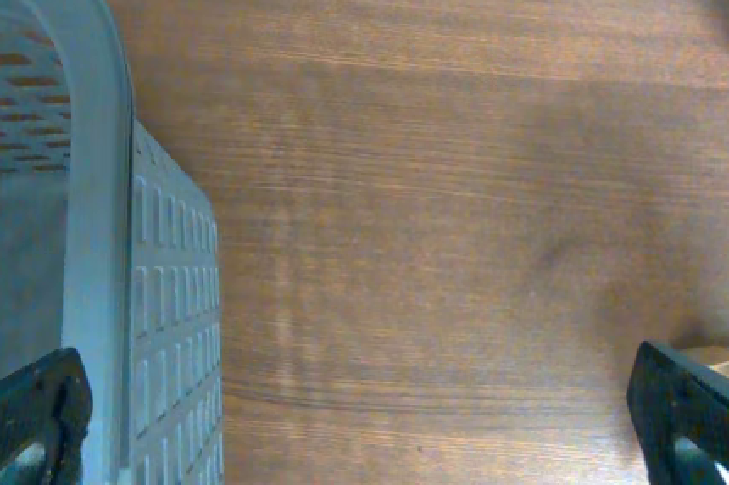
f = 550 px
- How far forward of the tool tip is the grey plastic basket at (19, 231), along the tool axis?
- 29.7 cm
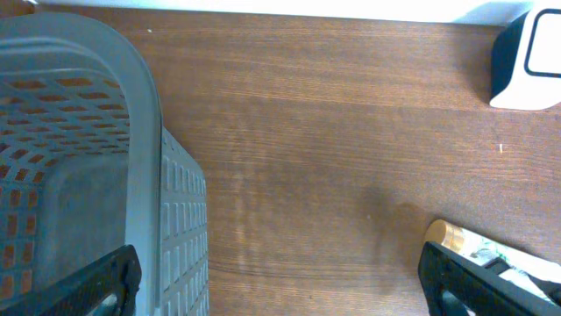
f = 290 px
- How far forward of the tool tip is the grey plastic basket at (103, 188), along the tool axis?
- 29.4 cm
